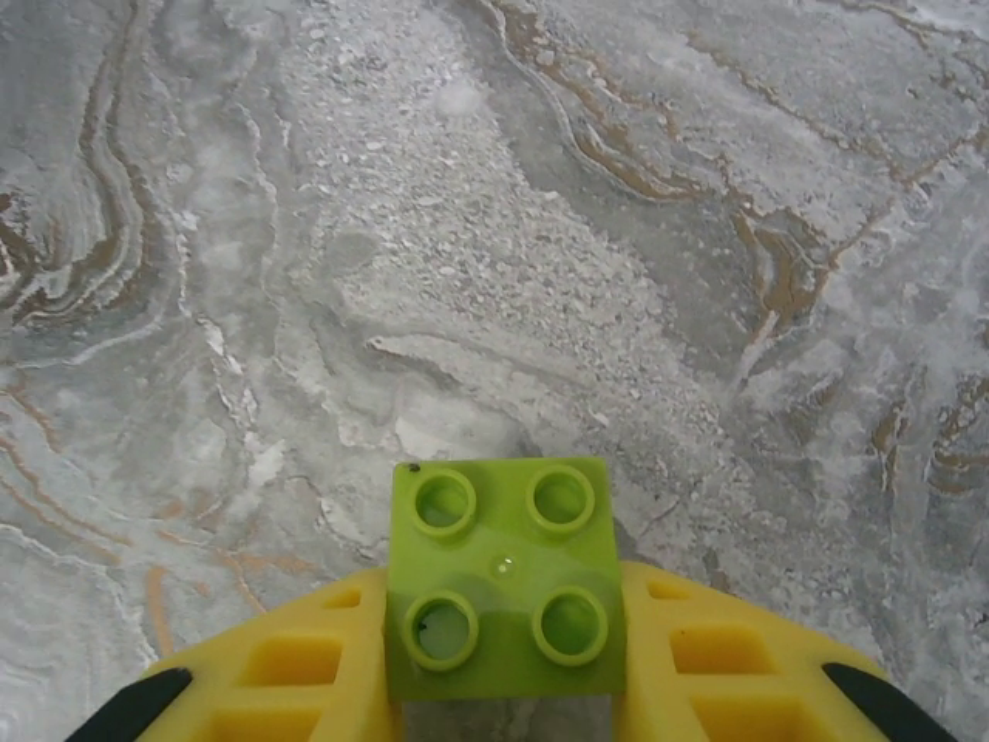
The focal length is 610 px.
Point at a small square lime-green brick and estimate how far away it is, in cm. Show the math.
Location: (502, 560)
Edge pixels: (499, 461), (507, 696)
Apparent size = √((507 - 499)² + (696 - 461)²) = 235 px
True size ≈ 3.0 cm
Distance = focal length · true size / apparent size = 610 · 3.0 / 235 = 7.8 cm
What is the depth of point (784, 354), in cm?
13.2
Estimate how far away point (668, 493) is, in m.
0.119
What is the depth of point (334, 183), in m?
0.148
